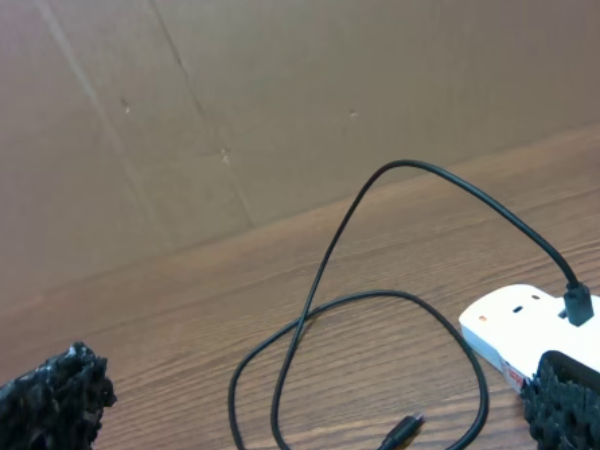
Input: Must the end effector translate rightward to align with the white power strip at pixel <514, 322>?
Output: Yep.
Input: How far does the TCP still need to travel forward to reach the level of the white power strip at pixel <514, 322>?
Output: Around 162 millimetres.
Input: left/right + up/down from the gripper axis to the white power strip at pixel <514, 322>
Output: Right by 126 millimetres, then down by 117 millimetres.
